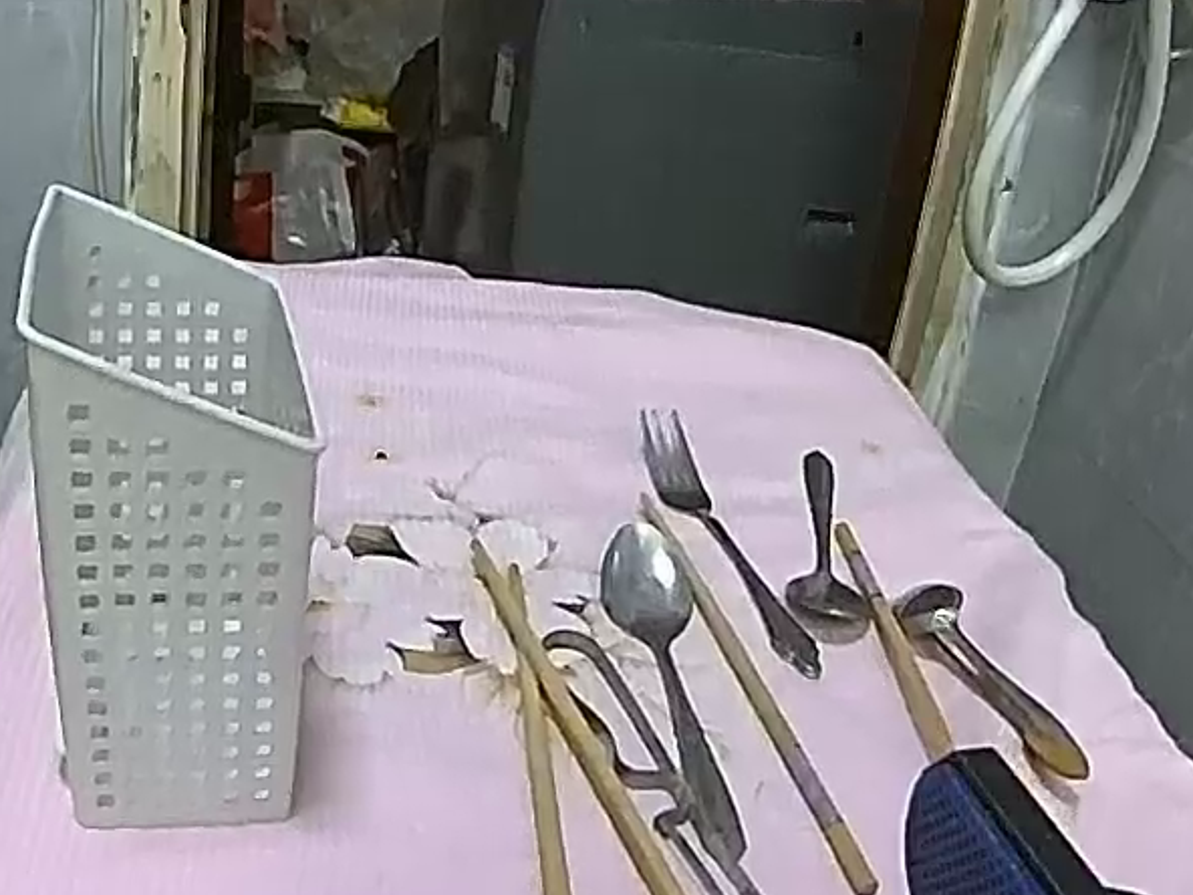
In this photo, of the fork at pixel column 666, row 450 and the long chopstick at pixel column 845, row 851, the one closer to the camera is the long chopstick.
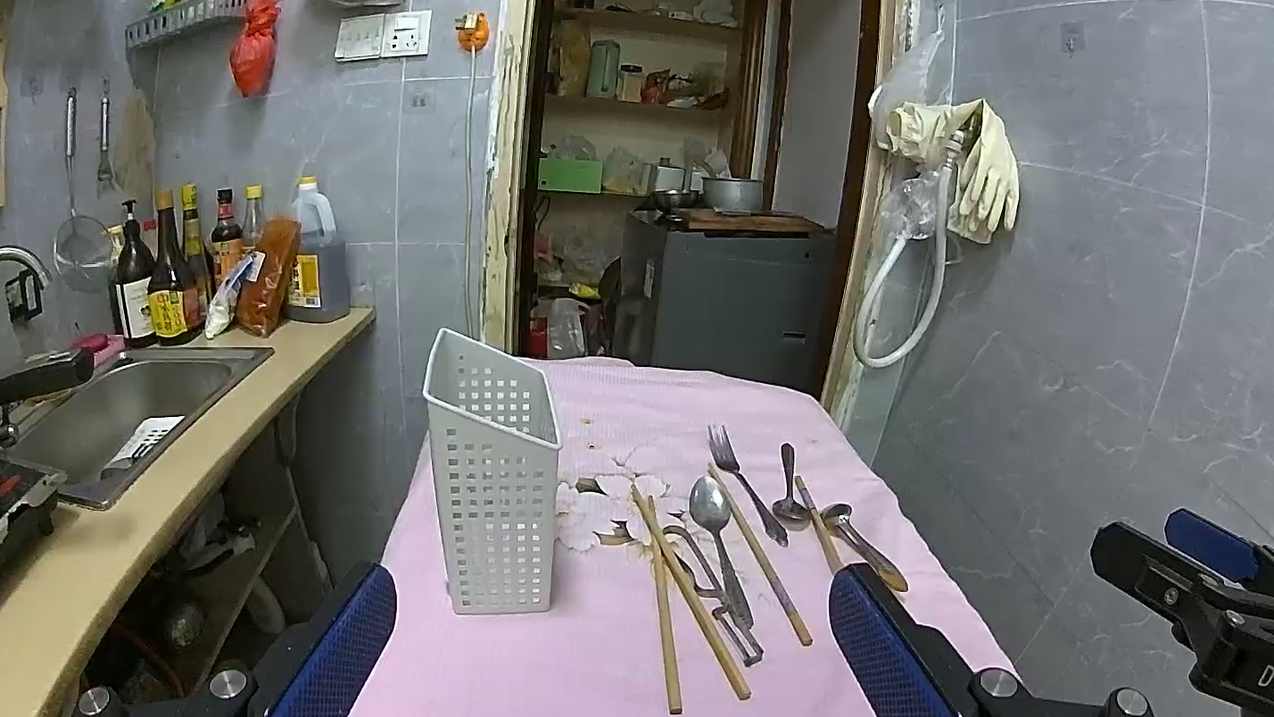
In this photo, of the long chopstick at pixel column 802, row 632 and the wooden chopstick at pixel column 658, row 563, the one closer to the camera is the long chopstick.
